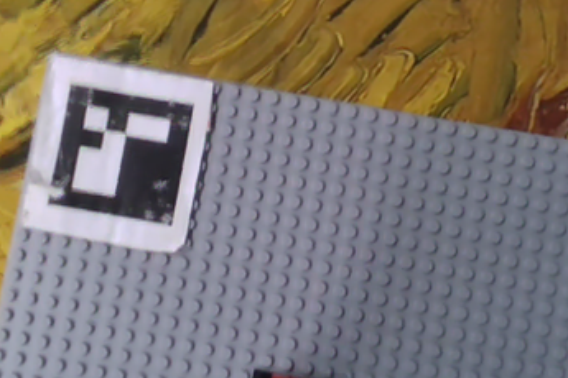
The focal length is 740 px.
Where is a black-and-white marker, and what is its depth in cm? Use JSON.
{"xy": [124, 115], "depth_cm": 29.6}
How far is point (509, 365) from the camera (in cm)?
28.9
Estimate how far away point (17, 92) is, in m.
0.300
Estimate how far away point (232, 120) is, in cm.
29.8
